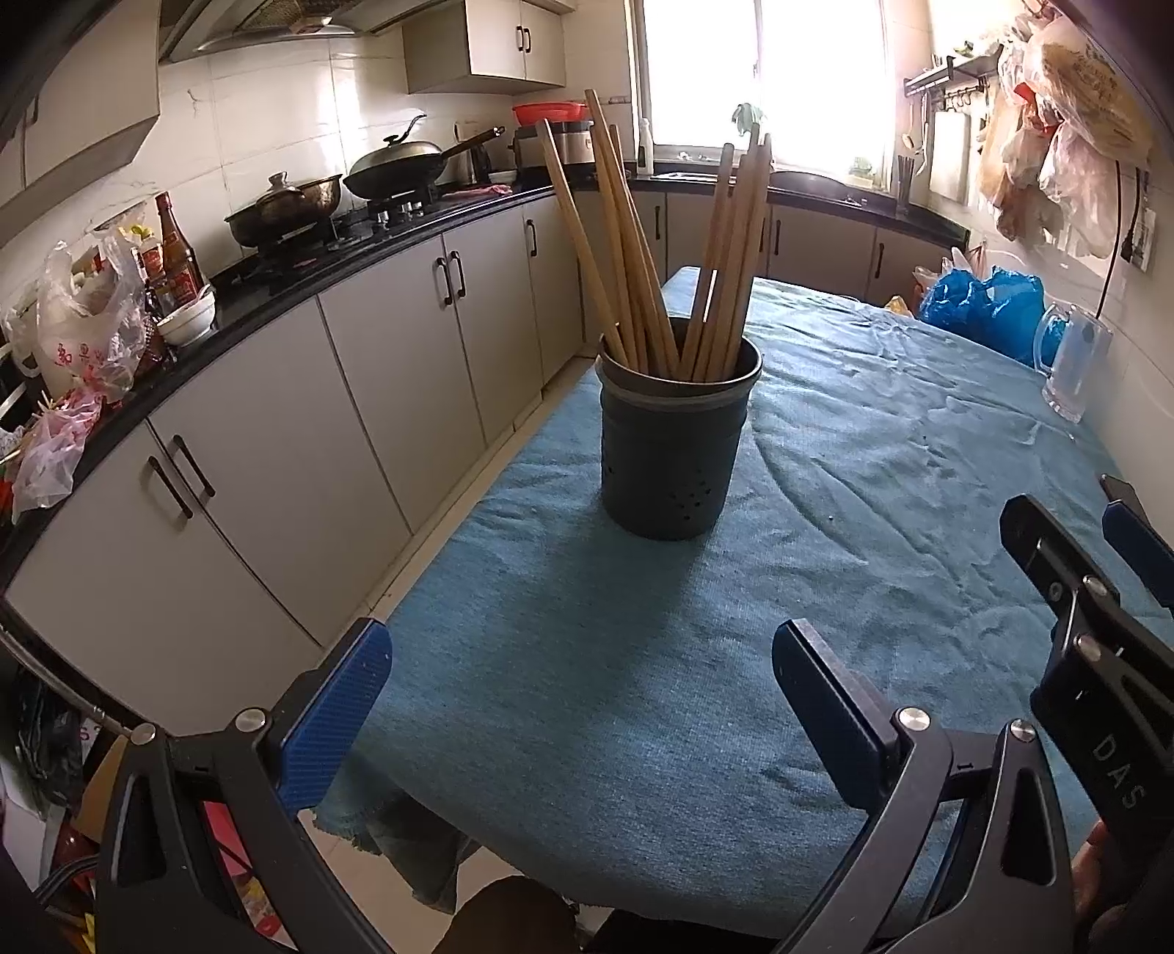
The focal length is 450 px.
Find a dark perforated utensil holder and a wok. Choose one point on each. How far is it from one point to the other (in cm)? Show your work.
Dark perforated utensil holder: at (670, 435), depth ~ 20.0 cm
Wok: at (287, 207), depth ~ 66.9 cm
Difference across the image ~ 89.6 cm
Depth difference = 66.9 - 20.0 = 46.9 cm
Total distance = sqrt(difference across the image**2 + depth difference**2) = sqrt(89.6**2 + 46.9**2) = 101.1 cm
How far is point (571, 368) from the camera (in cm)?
183.2
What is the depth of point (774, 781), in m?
0.147
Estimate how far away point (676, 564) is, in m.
0.237
